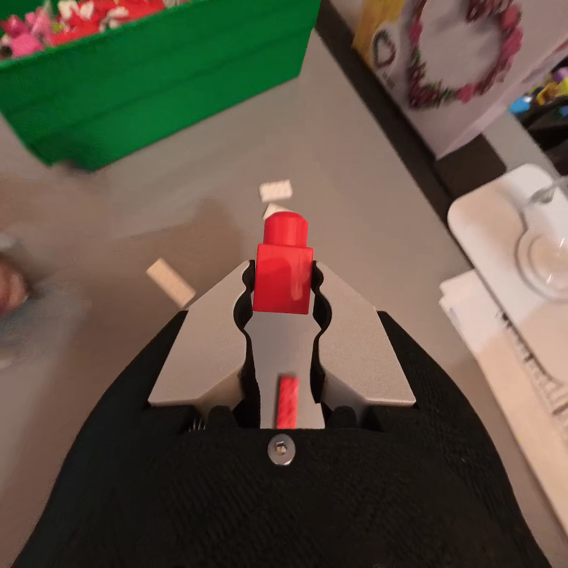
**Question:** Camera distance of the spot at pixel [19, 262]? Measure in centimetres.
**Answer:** The spot at pixel [19, 262] sits about 21.4 cm away.

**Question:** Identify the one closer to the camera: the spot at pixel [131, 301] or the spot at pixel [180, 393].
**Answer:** Should be the spot at pixel [180, 393].

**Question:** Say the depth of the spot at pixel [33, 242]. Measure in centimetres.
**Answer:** 21.9 cm, roughly.

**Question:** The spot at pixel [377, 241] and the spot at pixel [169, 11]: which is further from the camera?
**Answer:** The spot at pixel [377, 241] is more distant.

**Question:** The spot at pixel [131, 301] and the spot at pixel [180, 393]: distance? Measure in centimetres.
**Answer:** It comes to 19.1 cm.

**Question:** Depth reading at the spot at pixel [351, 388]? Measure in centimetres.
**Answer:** About 6.6 cm from the camera.

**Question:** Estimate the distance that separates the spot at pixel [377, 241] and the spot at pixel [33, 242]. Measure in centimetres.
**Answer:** It's about 33.6 cm.

